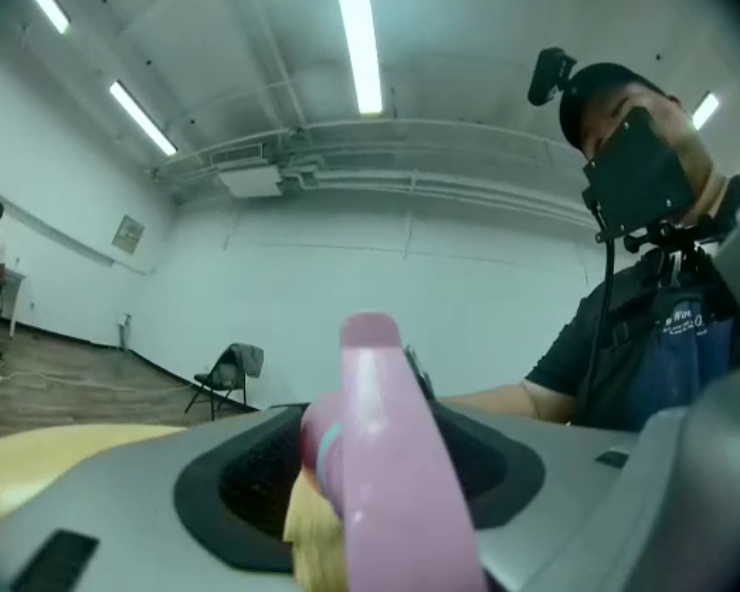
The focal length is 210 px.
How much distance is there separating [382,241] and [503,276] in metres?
1.842

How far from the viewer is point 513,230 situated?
116.94 inches

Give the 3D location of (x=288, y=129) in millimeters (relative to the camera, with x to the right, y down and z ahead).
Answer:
(-972, -2041, 2109)

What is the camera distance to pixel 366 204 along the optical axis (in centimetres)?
331.5

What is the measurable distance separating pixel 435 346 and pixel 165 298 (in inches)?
197.49

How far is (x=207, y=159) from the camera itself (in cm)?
297.5

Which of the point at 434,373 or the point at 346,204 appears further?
the point at 346,204

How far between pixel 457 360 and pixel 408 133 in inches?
130.51

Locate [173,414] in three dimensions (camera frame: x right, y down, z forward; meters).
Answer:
(-2.237, 1.368, 1.703)

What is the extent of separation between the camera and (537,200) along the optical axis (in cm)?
264.2

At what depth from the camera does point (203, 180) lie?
3.439m

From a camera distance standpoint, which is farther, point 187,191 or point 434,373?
point 187,191

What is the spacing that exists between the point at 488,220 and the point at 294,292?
3.191 meters

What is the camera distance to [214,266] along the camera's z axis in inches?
129.98

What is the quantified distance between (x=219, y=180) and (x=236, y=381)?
3.888 meters

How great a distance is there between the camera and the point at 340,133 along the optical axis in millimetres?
2884

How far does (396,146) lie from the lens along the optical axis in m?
2.926

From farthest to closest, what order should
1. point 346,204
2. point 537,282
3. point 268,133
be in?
point 346,204
point 537,282
point 268,133

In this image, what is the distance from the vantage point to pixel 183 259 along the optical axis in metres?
3.459

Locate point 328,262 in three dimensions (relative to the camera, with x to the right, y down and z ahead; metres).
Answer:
(-0.615, -0.495, 3.084)

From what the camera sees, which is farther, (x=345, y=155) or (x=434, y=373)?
(x=345, y=155)

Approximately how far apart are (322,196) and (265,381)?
10.238 ft

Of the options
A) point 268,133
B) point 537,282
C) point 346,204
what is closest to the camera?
point 268,133
